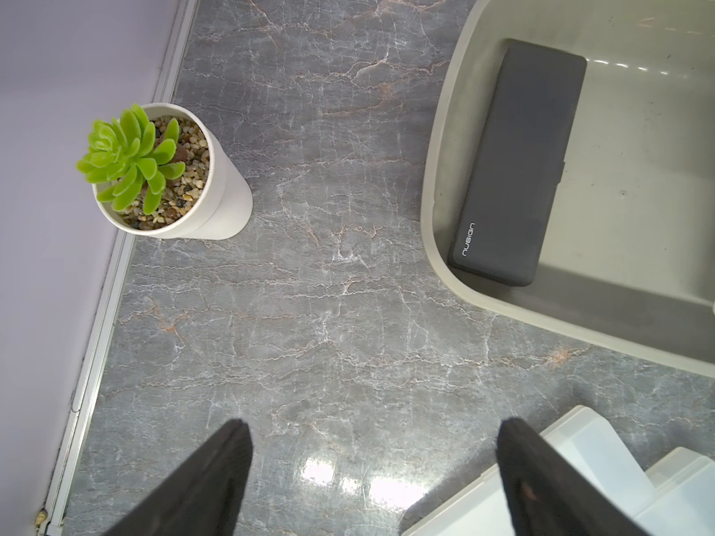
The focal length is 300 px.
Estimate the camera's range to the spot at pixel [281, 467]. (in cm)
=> The depth is 28.0 centimetres.
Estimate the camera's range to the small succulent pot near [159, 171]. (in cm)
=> The depth is 20.8 centimetres.
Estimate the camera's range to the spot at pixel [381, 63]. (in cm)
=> The depth is 30.4 centimetres.
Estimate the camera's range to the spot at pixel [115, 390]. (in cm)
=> The depth is 30.5 centimetres.
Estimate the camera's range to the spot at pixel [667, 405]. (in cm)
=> The depth is 24.9 centimetres.
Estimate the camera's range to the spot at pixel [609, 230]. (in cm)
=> The depth is 26.3 centimetres.
